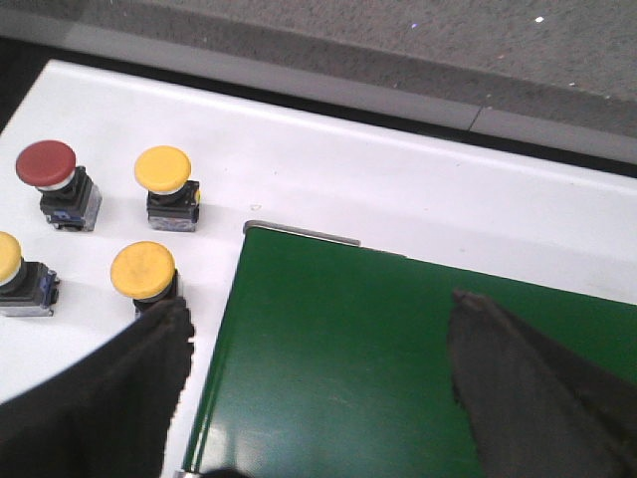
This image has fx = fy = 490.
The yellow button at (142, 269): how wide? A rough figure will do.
about 4 cm
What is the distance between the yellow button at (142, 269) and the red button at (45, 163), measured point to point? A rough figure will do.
about 11 cm
